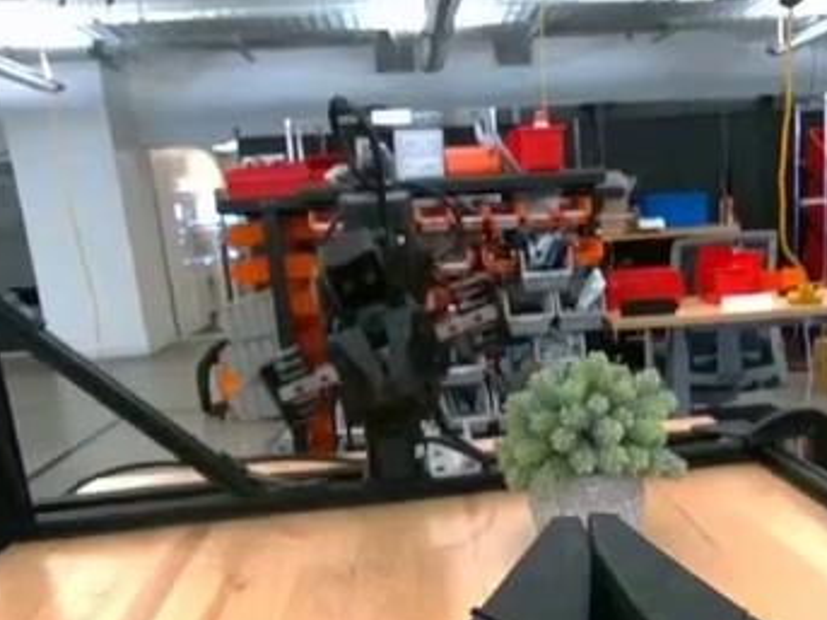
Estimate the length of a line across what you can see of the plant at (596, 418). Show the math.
True size ≈ 12.7 cm
Edge pixels: (506, 430), (673, 408)
Apparent size = √((673 − 506)² + (430 − 408)²) = 168 px
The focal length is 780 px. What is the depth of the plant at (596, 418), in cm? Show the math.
Distance from the camera = focal length × true size ÷ apparent size = 780 × 12.7 ÷ 168 = 59.0 cm
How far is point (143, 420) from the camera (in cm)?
69.3
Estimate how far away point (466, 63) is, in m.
4.518
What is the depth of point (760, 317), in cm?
227.7
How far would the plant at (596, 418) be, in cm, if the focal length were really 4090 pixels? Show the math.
Distance from the camera = focal length × true size ÷ apparent size = 4090 × 12.7 ÷ 168 = 309.2 cm
